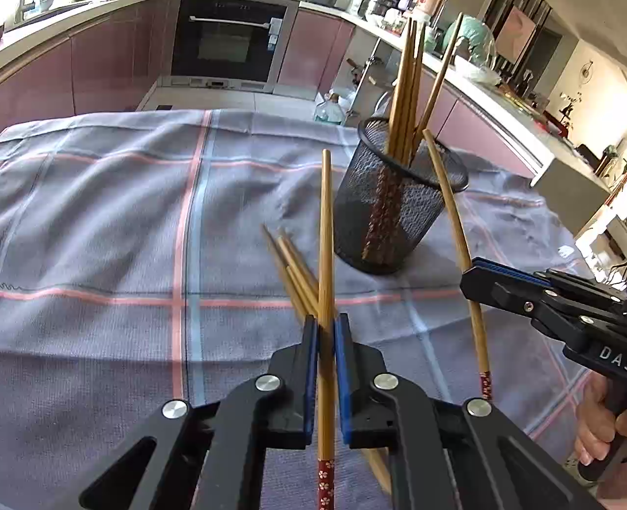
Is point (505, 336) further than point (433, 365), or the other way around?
point (505, 336)

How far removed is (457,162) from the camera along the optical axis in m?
0.214

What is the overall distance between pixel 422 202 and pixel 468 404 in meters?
0.146

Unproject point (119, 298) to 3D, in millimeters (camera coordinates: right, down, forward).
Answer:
(-126, 29, 166)

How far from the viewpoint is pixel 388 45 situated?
1.289 meters

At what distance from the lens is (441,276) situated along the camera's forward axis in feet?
0.868

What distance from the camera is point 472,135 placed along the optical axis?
2.649ft

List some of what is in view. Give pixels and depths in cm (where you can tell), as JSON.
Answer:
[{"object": "black mesh cup", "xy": [396, 204]}, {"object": "grey cloth", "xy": [101, 248], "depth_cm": 18.0}, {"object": "oven", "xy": [229, 37], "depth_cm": 168.5}, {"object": "wooden chopstick", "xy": [326, 233], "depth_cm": 15.6}]

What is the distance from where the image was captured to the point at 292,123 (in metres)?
0.357

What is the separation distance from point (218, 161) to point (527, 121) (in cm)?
99.5

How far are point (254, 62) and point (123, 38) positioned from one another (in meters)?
1.182

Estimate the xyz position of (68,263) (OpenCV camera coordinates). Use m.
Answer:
(-0.174, 0.008, 0.162)

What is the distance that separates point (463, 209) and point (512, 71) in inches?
153.36

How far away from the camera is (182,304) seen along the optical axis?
17.9 centimetres

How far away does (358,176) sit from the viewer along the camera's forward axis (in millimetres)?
205

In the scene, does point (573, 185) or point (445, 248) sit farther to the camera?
point (573, 185)

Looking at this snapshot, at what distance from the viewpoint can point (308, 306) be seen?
205 mm

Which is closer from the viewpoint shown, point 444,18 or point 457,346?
point 457,346
